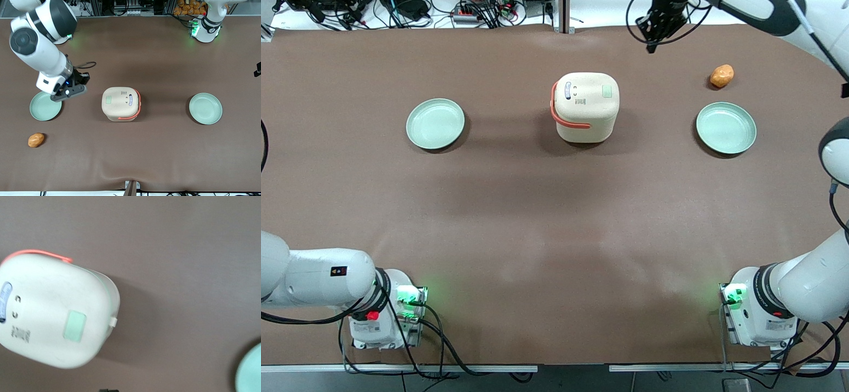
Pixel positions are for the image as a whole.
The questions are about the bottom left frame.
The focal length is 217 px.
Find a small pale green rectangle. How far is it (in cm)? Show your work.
Pixel: (76, 324)
Edges: (70, 340), (78, 312)
Size in pixels = sqrt((78 - 70)**2 + (340 - 312)**2) = 29 px
Real size ~ 4.4 cm
Depth = focal length * real size / size in pixels = 217 * 4.4 / 29 = 32.9 cm
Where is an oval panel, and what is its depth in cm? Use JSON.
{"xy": [5, 294], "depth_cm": 31.8}
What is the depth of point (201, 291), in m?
0.456
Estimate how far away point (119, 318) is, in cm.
49.2
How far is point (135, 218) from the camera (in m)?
0.449
